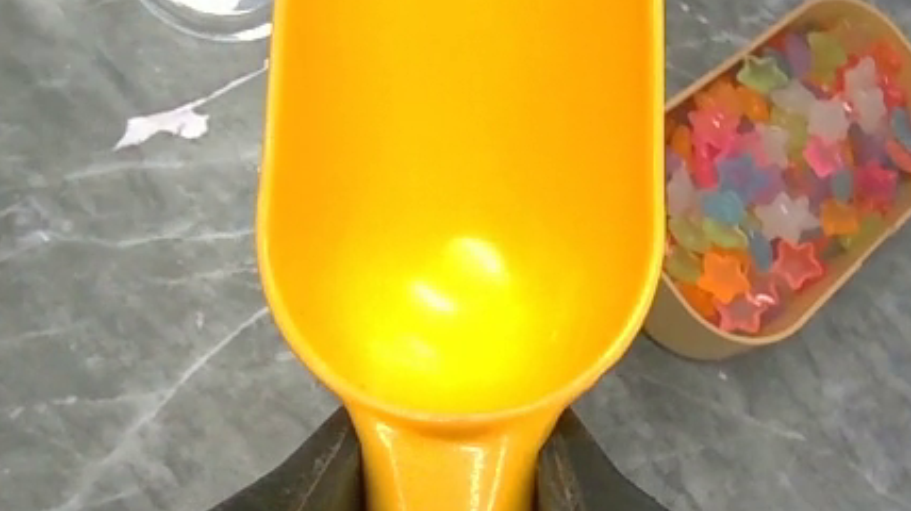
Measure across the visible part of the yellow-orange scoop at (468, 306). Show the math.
Actual span ~ 5.3 cm
Opposite edges: (271, 306), (646, 306)
Apparent span = 646 - 271 = 375 px
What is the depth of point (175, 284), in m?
0.328
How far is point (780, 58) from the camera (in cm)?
41.9
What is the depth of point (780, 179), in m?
0.395
